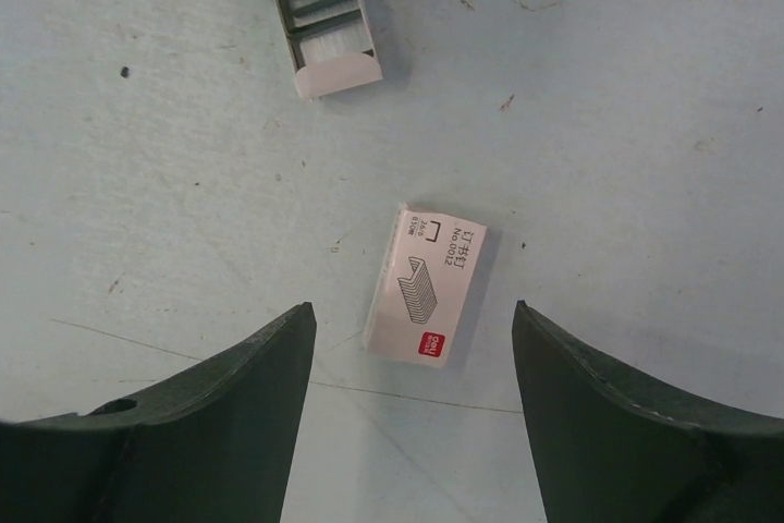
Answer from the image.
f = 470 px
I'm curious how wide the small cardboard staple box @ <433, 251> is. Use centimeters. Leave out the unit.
3.1
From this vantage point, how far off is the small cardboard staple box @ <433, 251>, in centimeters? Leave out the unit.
16.2
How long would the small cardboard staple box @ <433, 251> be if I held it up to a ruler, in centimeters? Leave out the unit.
5.3
